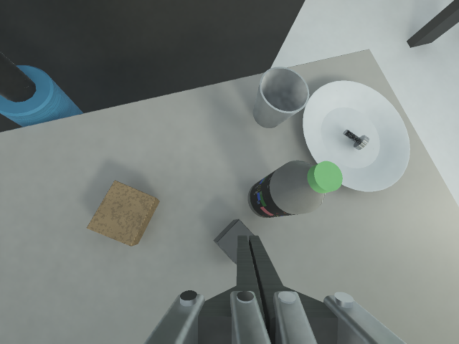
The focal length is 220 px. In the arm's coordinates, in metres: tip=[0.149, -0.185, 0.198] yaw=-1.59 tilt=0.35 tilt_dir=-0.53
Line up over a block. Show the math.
Block: pixel (231, 238)
Going straight down, the gripper lands at: (208, 235)
Offset right in the picture: about 0.029 m
Offset up in the picture: about -0.001 m
Picture right, in the arm's axes = (cos(yaw), sin(yaw)) = (cos(-1.59), sin(-1.59)) = (-0.019, -1.000)
Picture up, in the arm's axes = (-sin(yaw), cos(yaw)) = (1.000, -0.019)
Move = offset right * picture right + offset up * picture up = 0.029 * (-0.019, -1.000) + (-0.001) * (1.000, -0.019) = (-0.002, -0.029) m
New position = tip + move = (0.149, -0.185) + (-0.002, -0.029) = (0.147, -0.214) m
Distance to move = sqrt((-0.002)^2 + (-0.029)^2) = 0.029 m
Lined up before the move (within 0.02 m)? 0.029 >= 0.02, so no
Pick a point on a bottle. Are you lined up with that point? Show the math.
Bottle: pixel (294, 188)
Going straight down, the gripper lands at: (208, 235)
Offset right in the picture: about 0.079 m
Offset up in the picture: about 0.055 m
Picture right, in the arm's axes = (cos(yaw), sin(yaw)) = (cos(-1.59), sin(-1.59)) = (-0.019, -1.000)
Picture up, in the arm's axes = (-sin(yaw), cos(yaw)) = (1.000, -0.019)
Move = offset right * picture right + offset up * picture up = 0.079 * (-0.019, -1.000) + 0.055 * (1.000, -0.019) = (0.053, -0.080) m
New position = tip + move = (0.149, -0.185) + (0.053, -0.080) = (0.202, -0.265) m
Distance to move = sqrt(0.053^2 + (-0.080)^2) = 0.096 m
Lined up (within 0.02 m)? 0.096 >= 0.02, so no
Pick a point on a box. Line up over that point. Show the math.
Box: pixel (124, 213)
Going straight down, the gripper lands at: (208, 235)
Offset right in the picture: about -0.119 m
Offset up in the picture: about 0.030 m
Picture right, in the arm's axes = (cos(yaw), sin(yaw)) = (cos(-1.59), sin(-1.59)) = (-0.019, -1.000)
Picture up, in the arm's axes = (-sin(yaw), cos(yaw)) = (1.000, -0.019)
Move = offset right * picture right + offset up * picture up = -0.119 * (-0.019, -1.000) + 0.030 * (1.000, -0.019) = (0.032, 0.118) m
New position = tip + move = (0.149, -0.185) + (0.032, 0.118) = (0.181, -0.067) m
Distance to move = sqrt(0.032^2 + 0.118^2) = 0.122 m
Lined up before the move (within 0.02 m)? 0.122 >= 0.02, so no
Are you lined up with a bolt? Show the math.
Bolt: pixel (357, 140)
Going straight down, the gripper lands at: (208, 235)
Offset right in the picture: about 0.282 m
Offset up in the picture: about 0.178 m
Picture right, in the arm's axes = (cos(yaw), sin(yaw)) = (cos(-1.59), sin(-1.59)) = (-0.019, -1.000)
Picture up, in the arm's axes = (-sin(yaw), cos(yaw)) = (1.000, -0.019)
Move = offset right * picture right + offset up * picture up = 0.282 * (-0.019, -1.000) + 0.178 * (1.000, -0.019) = (0.173, -0.285) m
New position = tip + move = (0.149, -0.185) + (0.173, -0.285) = (0.322, -0.470) m
Distance to move = sqrt(0.173^2 + (-0.285)^2) = 0.333 m
Lined up (within 0.02 m)? 0.333 >= 0.02, so no
